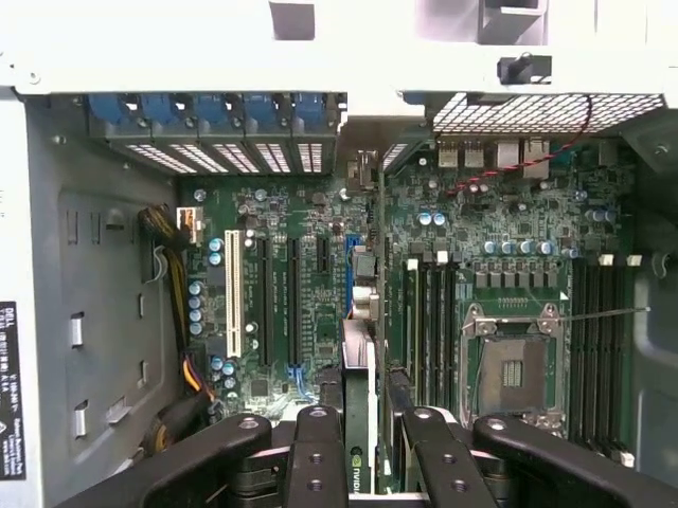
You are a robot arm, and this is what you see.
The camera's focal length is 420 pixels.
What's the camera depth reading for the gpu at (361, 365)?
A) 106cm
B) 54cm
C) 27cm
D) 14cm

D)

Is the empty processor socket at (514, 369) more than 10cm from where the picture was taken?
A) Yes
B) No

A)

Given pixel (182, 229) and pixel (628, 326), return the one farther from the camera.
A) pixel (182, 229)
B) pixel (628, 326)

B)

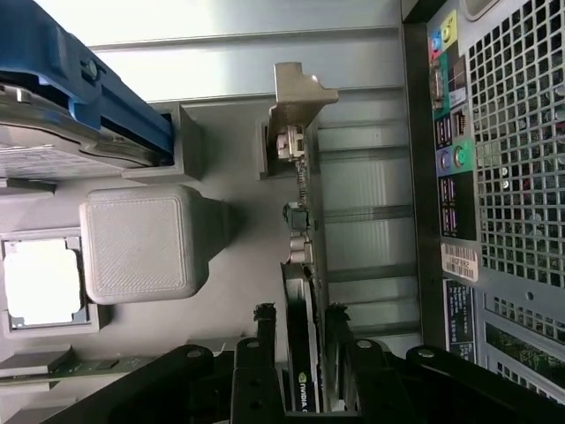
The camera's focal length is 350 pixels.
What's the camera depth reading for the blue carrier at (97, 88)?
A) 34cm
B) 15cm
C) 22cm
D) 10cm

D)

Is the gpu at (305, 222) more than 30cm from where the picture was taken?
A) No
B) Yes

A)

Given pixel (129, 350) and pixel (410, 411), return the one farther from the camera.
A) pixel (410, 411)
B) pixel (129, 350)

B)

